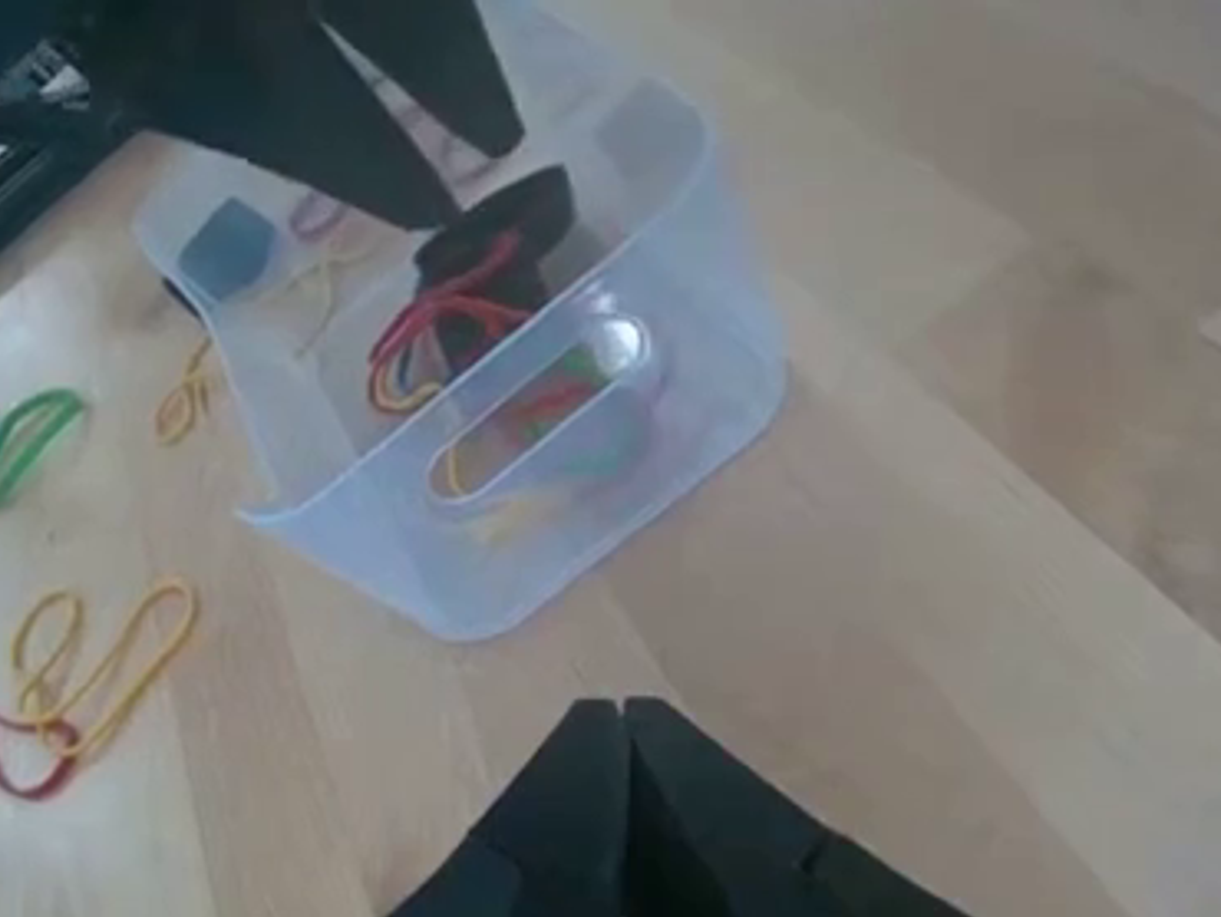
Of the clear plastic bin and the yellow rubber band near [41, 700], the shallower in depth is the clear plastic bin.
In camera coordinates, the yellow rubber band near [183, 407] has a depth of 43.6 cm.
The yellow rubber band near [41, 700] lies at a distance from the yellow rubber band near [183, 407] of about 13.0 cm.
